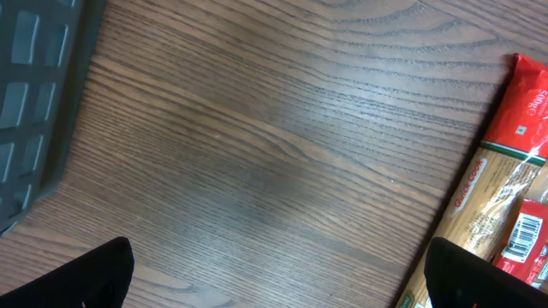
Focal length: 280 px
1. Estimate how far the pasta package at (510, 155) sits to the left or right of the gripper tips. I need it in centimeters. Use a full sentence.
The sideways correction needed to align the end effector with the pasta package at (510, 155) is 16.6 centimeters right.
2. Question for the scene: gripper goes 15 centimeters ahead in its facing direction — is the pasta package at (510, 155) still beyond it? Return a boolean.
false
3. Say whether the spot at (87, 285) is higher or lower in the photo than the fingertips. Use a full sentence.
In the photo, the spot at (87, 285) appears lower than the fingertips.
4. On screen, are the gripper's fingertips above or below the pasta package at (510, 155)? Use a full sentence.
The gripper's fingertips appear below the pasta package at (510, 155) in the camera image.
